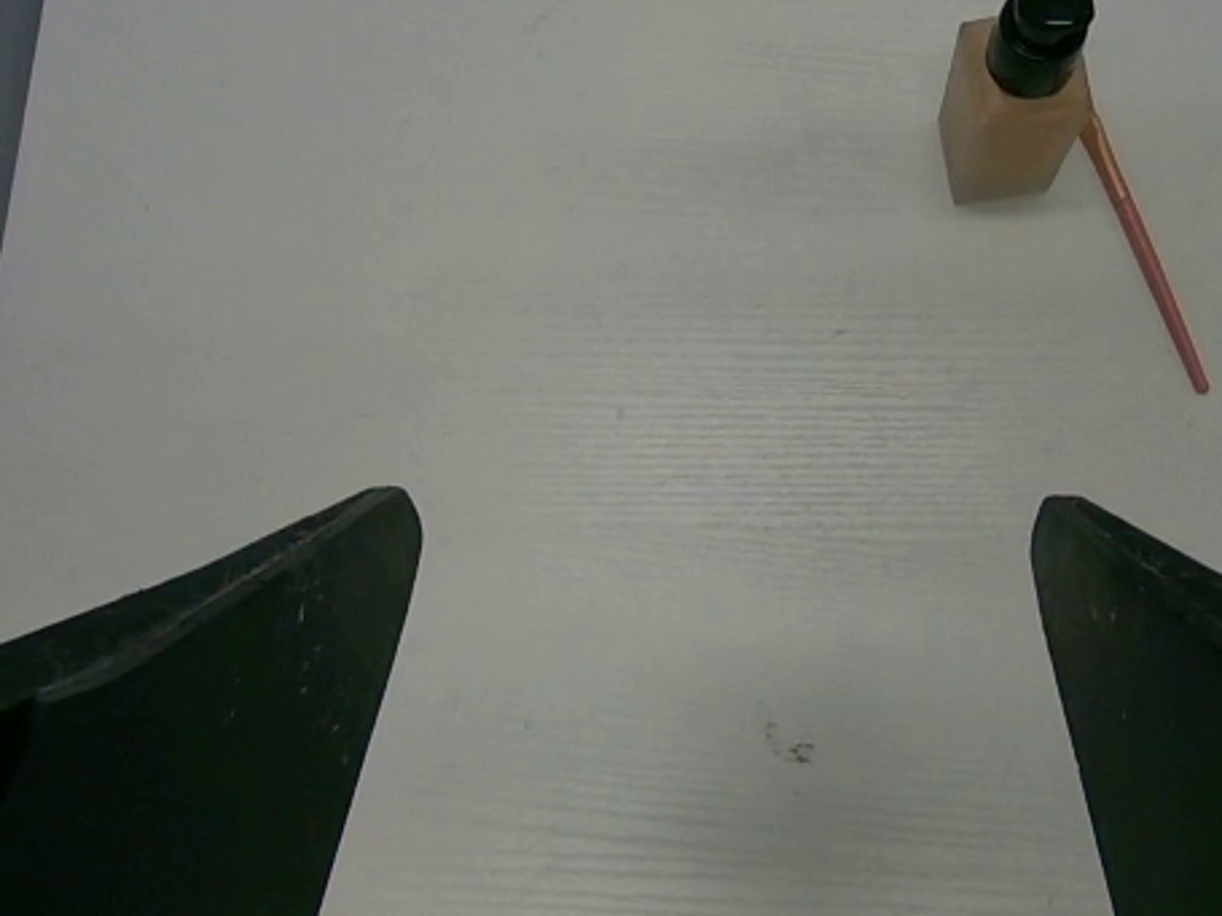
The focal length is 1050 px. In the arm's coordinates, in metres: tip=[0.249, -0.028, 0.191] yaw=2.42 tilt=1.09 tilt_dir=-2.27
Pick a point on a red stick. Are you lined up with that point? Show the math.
Red stick: pixel (1145, 256)
Where the gripper would land if lowered vertically: (773, 567)
Gap right in the image ≈ 0.118 m
Gap up in the image ≈ 0.097 m
Image right, in the arm's axes = (cos(yaw), sin(yaw)) = (cos(2.42), sin(2.42)) = (-0.751, 0.661)
Image up, in the arm's axes = (-sin(yaw), cos(yaw)) = (-0.661, -0.751)
Move = gap right × image right + gap up × image up = 0.118 × (-0.751, 0.661) + 0.097 × (-0.661, -0.751) = (-0.153, 0.005) m
Goal = tip + move = (0.249, -0.028) + (-0.153, 0.005) = (0.096, -0.023) m
Distance to move = √((-0.153)² + 0.005²) = 0.153 m
Lined up (within 0.02 m)? 0.153 ≥ 0.02, so no
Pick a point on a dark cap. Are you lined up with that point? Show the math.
Dark cap: pixel (1040, 33)
Where the gripper would land if lowered vertically: (773, 567)
Gap right in the image ≈ 0.067 m
Gap up in the image ≈ 0.122 m
Image right, in the arm's axes = (cos(yaw), sin(yaw)) = (cos(2.42), sin(2.42)) = (-0.751, 0.661)
Image up, in the arm's axes = (-sin(yaw), cos(yaw)) = (-0.661, -0.751)
Move = gap right × image right + gap up × image up = 0.067 × (-0.751, 0.661) + 0.122 × (-0.661, -0.751) = (-0.131, -0.047) m
Goal = tip + move = (0.249, -0.028) + (-0.131, -0.047) = (0.118, -0.075) m
Distance to move = √((-0.131)² + (-0.047)²) = 0.139 m
Lined up (within 0.02 m)? 0.139 ≥ 0.02, so no
